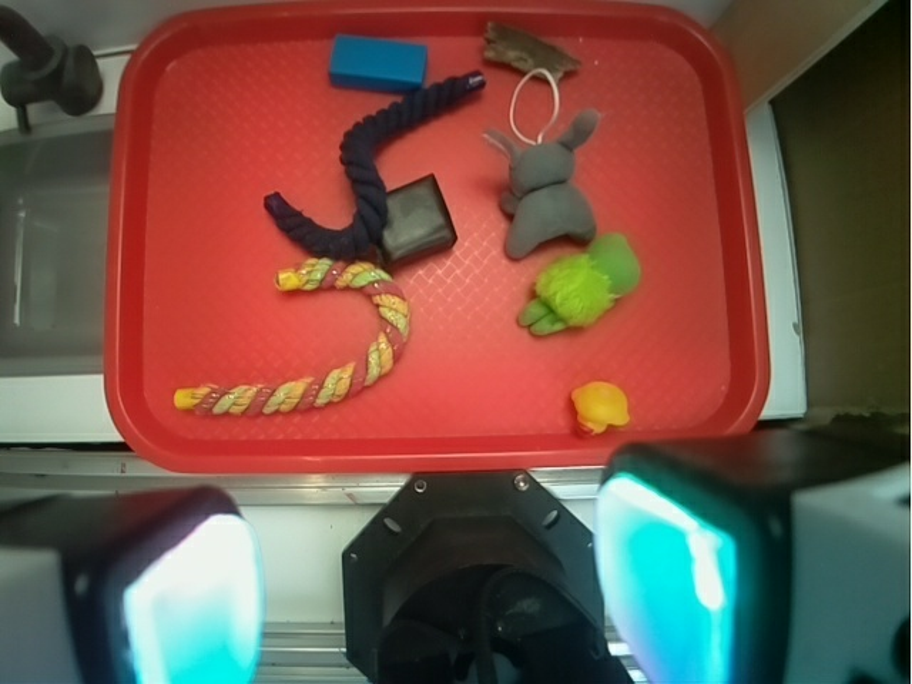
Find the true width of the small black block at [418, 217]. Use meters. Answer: ~0.039 m
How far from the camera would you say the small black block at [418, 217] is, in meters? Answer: ~0.270 m
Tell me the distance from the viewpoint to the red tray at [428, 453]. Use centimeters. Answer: ~27.3 cm
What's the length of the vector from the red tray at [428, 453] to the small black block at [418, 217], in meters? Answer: ~0.137 m
